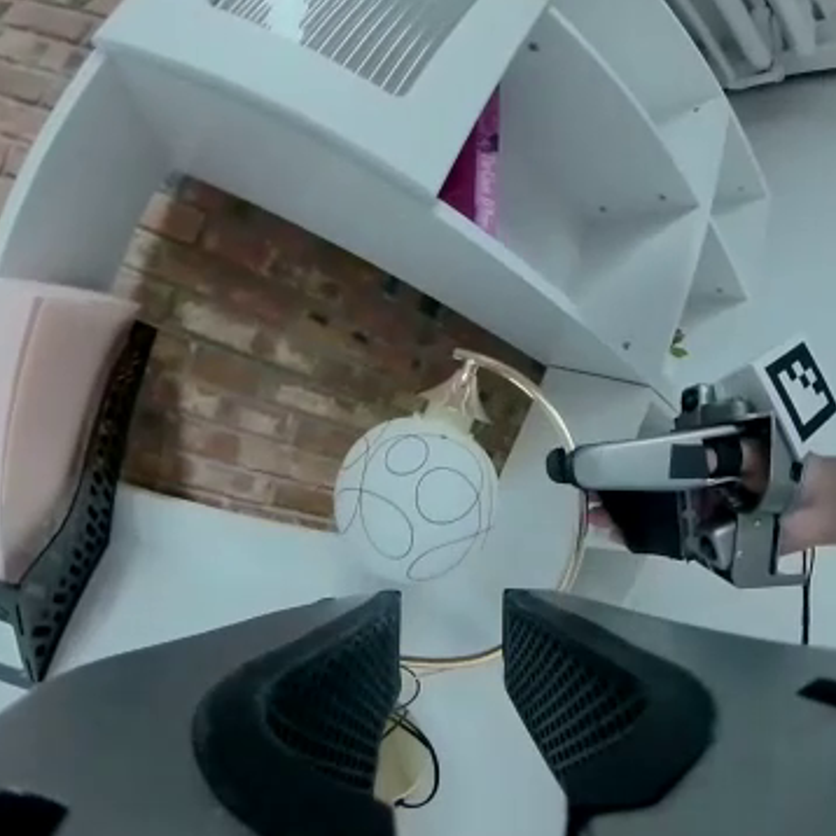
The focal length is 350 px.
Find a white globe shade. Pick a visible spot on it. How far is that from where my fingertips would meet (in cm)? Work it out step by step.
Where the fingertips would meet: pixel (473, 580), depth ≈ 11.0 cm
White globe shade: pixel (414, 489), depth ≈ 22.7 cm
Forward = object depth - fingertip depth = 22.7 - 11.0 = 11.7 cm
Right of the fingertips ≈ -3.1 cm
Down from the fingertips ≈ -0.7 cm
Total distance = √(forward² + right² + down²) = √(11.7² + (-3.1)² + (-0.7)²) = 12.1 cm
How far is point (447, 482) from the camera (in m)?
0.233
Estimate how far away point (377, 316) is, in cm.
58.3
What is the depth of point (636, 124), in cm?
37.5
